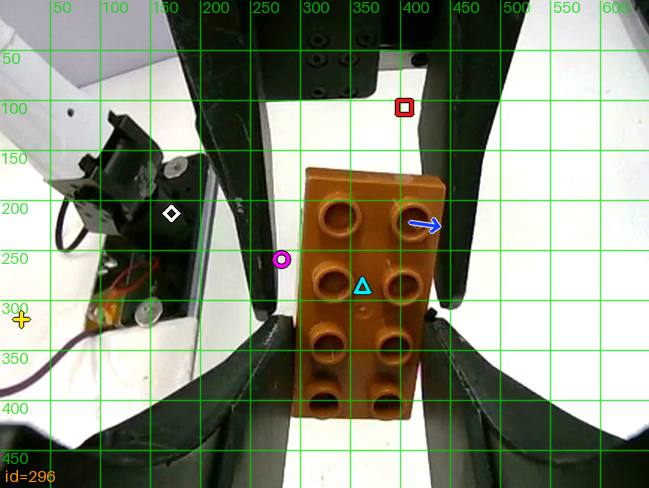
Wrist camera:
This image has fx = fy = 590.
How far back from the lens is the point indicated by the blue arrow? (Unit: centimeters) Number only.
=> 13.3
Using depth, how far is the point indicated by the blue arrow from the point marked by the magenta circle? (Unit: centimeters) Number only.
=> 42.0
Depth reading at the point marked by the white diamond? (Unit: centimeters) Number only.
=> 57.3
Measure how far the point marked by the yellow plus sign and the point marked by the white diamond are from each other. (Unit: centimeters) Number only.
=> 21.1
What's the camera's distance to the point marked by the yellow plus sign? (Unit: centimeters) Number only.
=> 63.2
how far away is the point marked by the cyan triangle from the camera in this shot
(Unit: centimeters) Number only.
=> 13.7
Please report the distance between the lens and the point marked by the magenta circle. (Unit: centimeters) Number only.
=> 54.7
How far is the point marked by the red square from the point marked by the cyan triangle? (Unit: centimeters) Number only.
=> 48.2
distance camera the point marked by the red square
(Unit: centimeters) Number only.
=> 59.1
